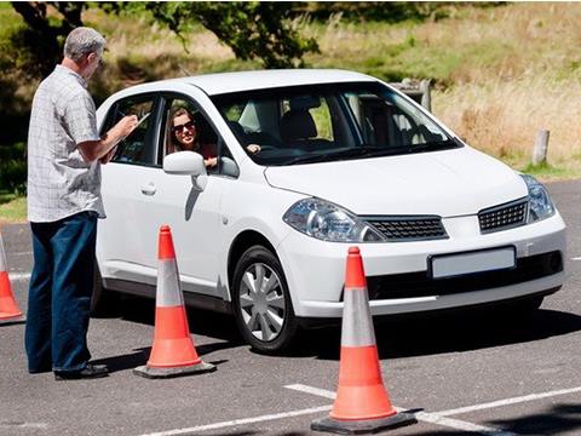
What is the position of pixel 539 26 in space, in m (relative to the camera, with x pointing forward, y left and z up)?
(49.82, -7.18, 5.54)

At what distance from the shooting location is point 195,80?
460 inches

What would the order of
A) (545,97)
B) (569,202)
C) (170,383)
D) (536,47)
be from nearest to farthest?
1. (170,383)
2. (569,202)
3. (545,97)
4. (536,47)

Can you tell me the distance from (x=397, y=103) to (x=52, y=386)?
3.22 metres

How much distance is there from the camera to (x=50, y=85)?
10.0m

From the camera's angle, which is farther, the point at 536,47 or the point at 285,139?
the point at 536,47

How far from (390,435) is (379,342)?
2.84 m

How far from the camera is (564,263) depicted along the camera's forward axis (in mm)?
10458

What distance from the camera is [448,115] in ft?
89.9

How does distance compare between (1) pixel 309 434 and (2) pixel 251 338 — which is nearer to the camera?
(1) pixel 309 434

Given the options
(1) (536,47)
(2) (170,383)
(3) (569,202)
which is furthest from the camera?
(1) (536,47)

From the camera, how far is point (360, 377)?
26.3ft

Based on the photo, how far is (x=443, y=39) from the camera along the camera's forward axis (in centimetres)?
4993

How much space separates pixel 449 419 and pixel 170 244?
2.42 metres

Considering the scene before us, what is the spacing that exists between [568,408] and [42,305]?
3523 millimetres

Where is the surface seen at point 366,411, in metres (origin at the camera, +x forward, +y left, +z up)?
(7.96, -0.35, -0.89)

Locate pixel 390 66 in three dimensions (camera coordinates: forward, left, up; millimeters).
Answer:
(44963, -2598, 3953)

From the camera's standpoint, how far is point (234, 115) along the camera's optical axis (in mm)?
11172

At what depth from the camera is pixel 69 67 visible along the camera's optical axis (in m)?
10.0

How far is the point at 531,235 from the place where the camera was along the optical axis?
399 inches

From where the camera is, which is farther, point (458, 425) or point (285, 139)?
point (285, 139)

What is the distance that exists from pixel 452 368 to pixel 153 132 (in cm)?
316

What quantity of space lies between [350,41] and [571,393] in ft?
141
